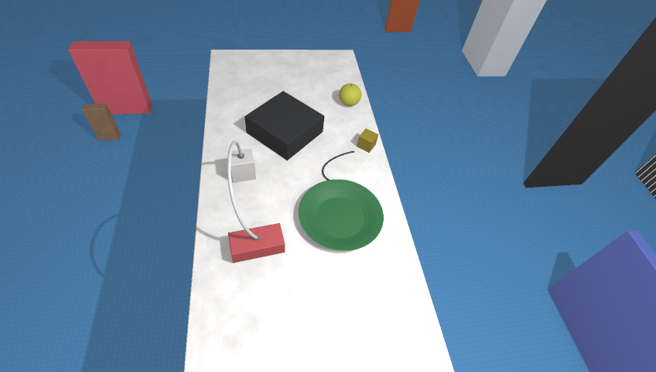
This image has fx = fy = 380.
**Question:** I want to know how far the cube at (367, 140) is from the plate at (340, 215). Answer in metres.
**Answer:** 0.26 m

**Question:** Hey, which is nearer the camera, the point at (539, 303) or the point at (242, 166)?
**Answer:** the point at (242, 166)

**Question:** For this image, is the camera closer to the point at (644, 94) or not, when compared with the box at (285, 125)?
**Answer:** no

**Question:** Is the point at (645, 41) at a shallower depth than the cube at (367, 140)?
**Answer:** no

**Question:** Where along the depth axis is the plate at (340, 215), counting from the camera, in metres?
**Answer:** 0.99 m

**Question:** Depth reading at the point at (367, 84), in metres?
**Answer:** 2.77 m

